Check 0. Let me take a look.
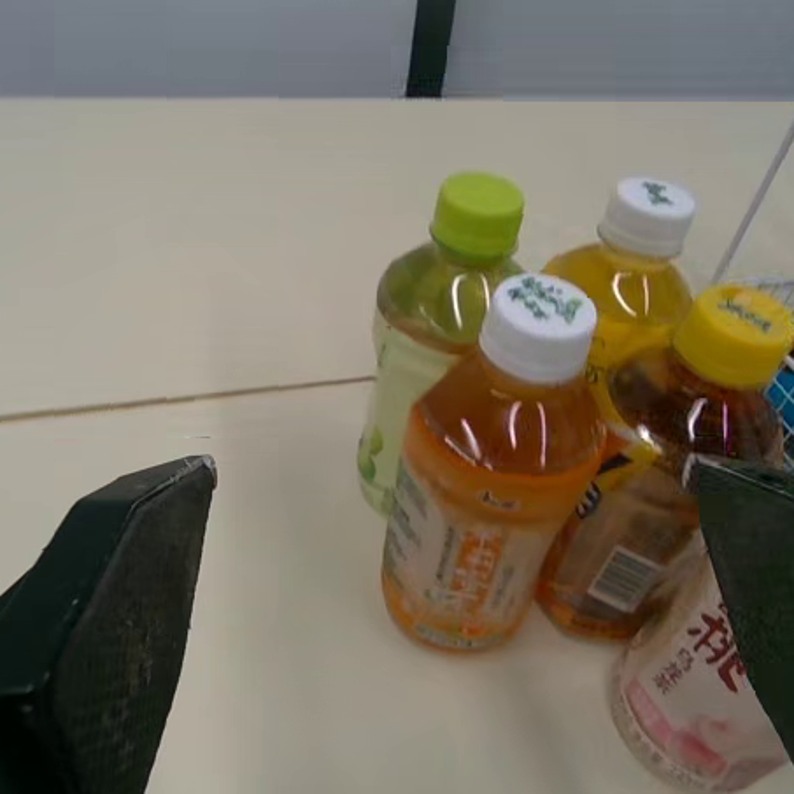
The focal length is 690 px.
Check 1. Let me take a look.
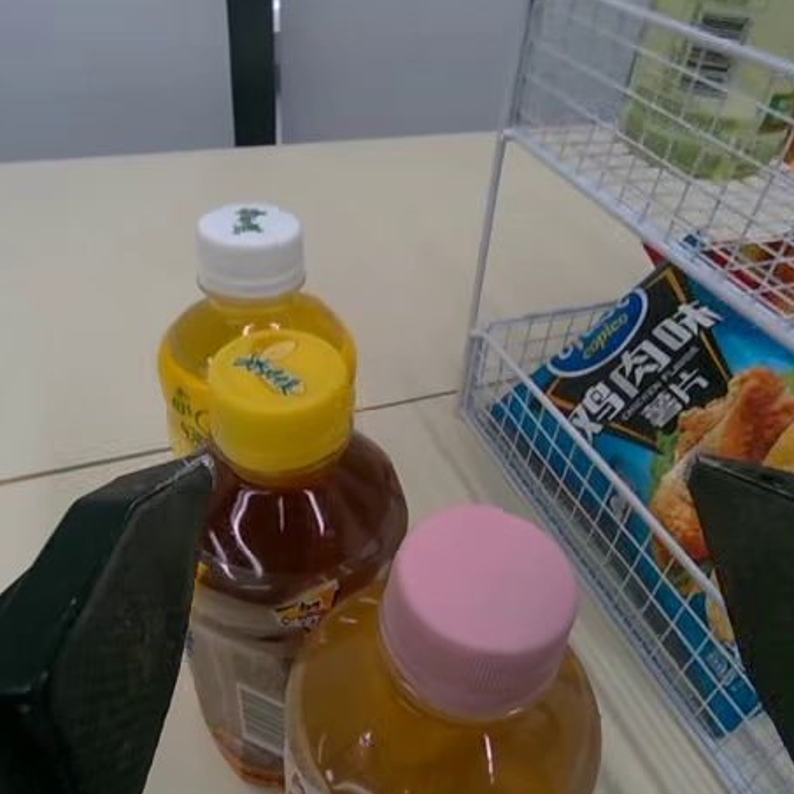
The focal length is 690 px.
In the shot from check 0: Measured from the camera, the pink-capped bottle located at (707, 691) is 21 cm away.
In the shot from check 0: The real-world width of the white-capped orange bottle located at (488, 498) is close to 6 cm.
